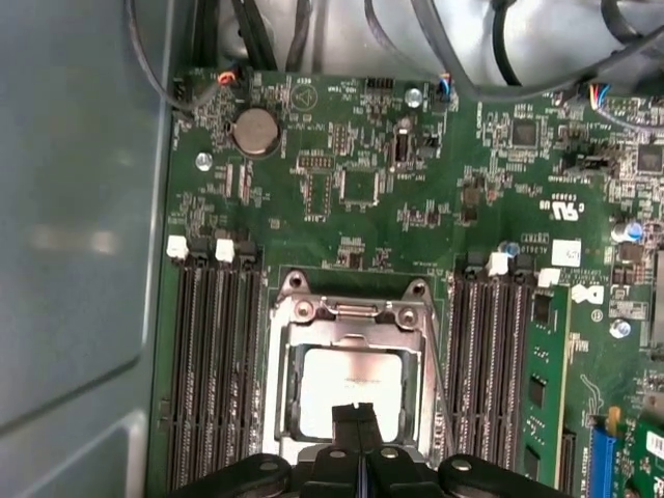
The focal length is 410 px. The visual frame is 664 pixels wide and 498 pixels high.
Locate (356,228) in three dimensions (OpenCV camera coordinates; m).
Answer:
(0.012, -0.011, 0.189)

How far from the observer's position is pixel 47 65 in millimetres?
114

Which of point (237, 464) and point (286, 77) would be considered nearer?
point (237, 464)

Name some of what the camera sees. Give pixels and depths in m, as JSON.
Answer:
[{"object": "cpu", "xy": [330, 377], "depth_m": 0.179}, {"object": "green memory stick", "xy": [540, 394], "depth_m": 0.167}]

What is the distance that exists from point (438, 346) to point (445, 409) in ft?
0.095

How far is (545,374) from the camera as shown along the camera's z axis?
0.543 ft

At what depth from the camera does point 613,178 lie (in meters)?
0.186

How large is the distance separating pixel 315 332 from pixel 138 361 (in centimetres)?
7.8

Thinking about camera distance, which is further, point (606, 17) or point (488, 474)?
point (606, 17)

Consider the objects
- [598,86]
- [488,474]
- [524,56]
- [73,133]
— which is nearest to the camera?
[488,474]

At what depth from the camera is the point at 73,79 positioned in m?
0.125

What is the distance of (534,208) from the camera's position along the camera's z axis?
0.615 ft

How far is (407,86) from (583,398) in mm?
164

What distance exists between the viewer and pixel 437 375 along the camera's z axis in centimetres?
18.5

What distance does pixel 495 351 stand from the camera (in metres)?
0.183

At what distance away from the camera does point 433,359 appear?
185mm

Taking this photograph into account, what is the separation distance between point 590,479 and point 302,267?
0.162m

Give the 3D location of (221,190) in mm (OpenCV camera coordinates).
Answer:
(-50, -29, 190)
